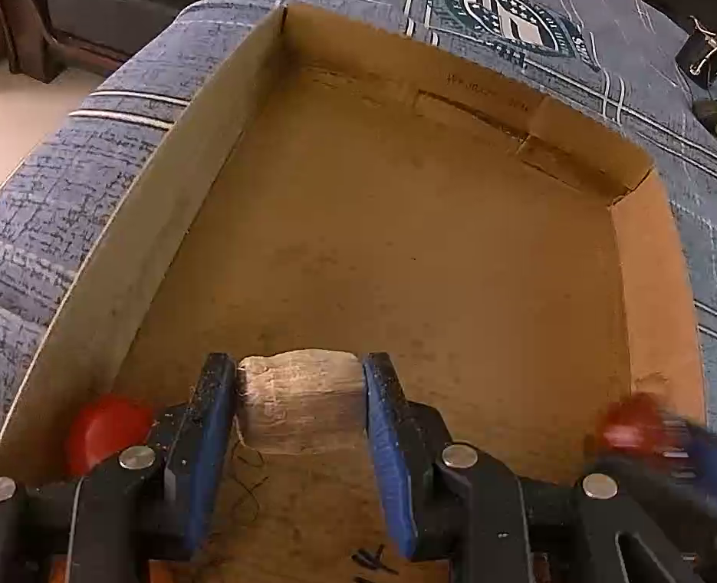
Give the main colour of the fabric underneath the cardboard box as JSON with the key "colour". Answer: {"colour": "blue"}
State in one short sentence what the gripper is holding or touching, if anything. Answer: The gripper is holding a small, pale tan, blocky object between its two fingers.
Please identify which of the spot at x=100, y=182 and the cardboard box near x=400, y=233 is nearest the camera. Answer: spot at x=100, y=182
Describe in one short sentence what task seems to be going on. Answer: A gripper seems to be picking up an object from a shallow cardboard box or placing it there.
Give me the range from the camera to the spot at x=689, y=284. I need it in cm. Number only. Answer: 17.1
